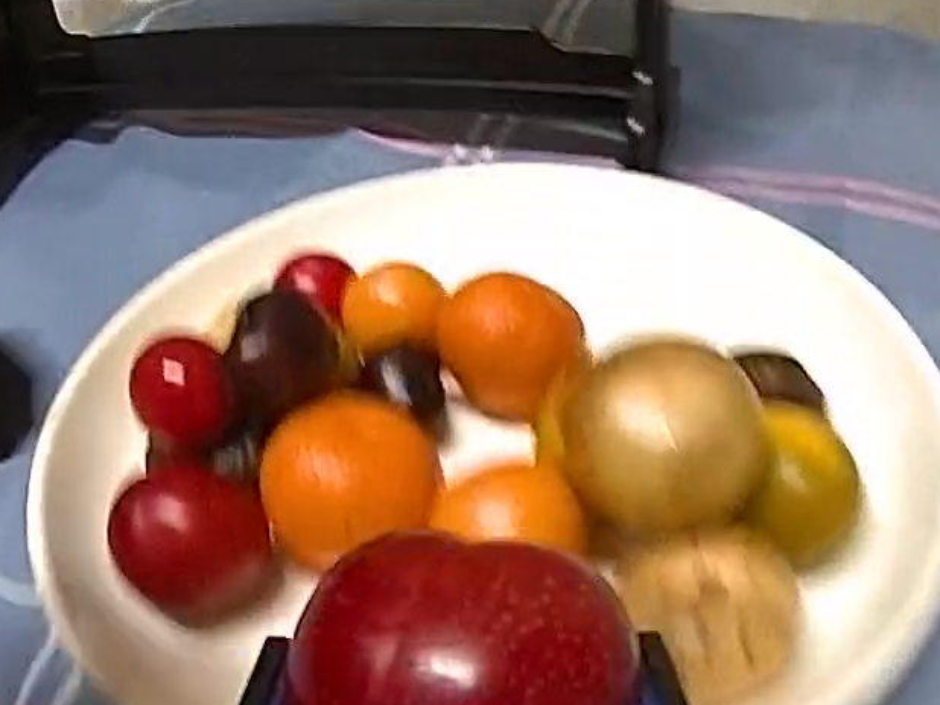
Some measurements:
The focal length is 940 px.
Q: answer left or right: which way must the white plate @ (645, 252) move to be horizontally centred in the image?
A: left
Q: hey, quick one: if someone slid the white plate @ (645, 252) over to the tan round fruit @ (662, 424), would it be getting closer to the camera or farther from it?
A: closer
Q: Which way does the tan round fruit @ (662, 424) need to move, left or right, to be horizontally centred in the photo?
A: left
Q: When the white plate @ (645, 252) is moved to the tan round fruit @ (662, 424), is the motion up or down in the image?
A: down
